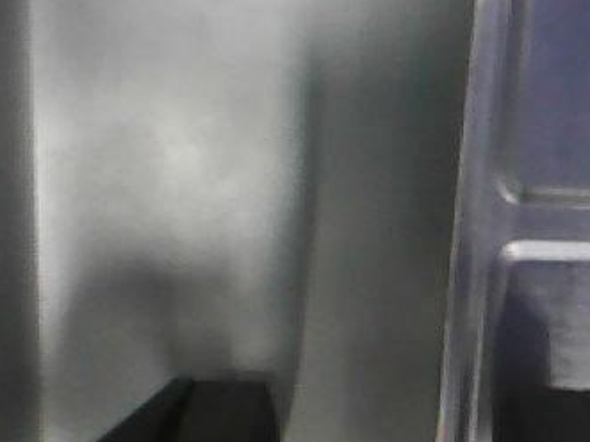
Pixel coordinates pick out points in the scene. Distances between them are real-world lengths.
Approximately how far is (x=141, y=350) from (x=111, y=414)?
0.01m

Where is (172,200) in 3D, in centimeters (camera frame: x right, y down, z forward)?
(-1.6, -0.3, 12.0)

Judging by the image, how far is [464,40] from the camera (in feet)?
0.38

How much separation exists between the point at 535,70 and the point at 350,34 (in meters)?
0.03

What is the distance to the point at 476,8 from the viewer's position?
0.369 feet

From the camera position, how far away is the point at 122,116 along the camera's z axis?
0.386ft

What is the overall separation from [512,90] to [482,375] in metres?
0.04

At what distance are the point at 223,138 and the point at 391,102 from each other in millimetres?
23

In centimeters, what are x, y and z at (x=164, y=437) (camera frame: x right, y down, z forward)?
(-1.5, 2.5, 10.3)

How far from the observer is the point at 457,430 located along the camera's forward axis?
0.404ft

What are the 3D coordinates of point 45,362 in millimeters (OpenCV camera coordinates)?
(-34, 20, 125)

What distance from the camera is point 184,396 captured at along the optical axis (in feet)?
0.37

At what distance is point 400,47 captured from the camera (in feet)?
0.38

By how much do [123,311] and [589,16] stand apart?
73 mm

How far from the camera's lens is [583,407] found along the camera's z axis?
0.347ft

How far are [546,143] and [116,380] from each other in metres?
0.07

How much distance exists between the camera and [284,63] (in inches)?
4.55

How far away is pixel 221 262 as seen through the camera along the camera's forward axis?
122mm
